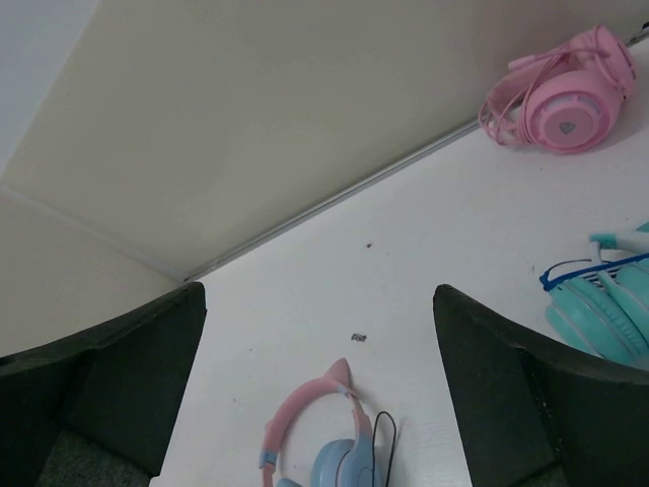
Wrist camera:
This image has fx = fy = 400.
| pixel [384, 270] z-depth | 64 centimeters |
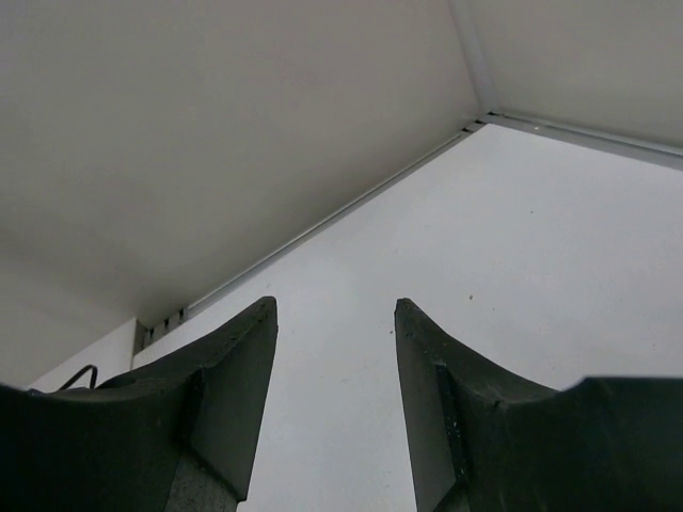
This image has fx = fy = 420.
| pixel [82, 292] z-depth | 68 centimeters |
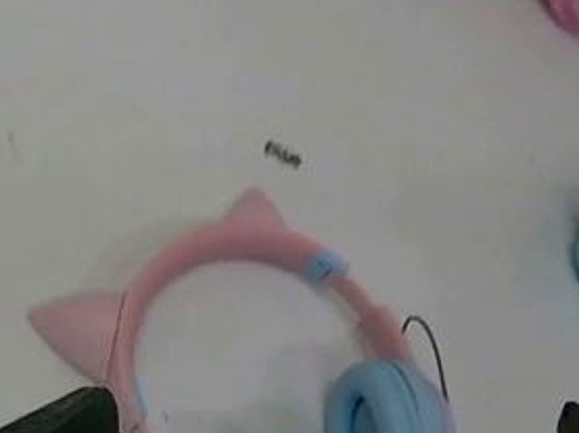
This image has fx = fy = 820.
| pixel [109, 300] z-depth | 45 centimeters |
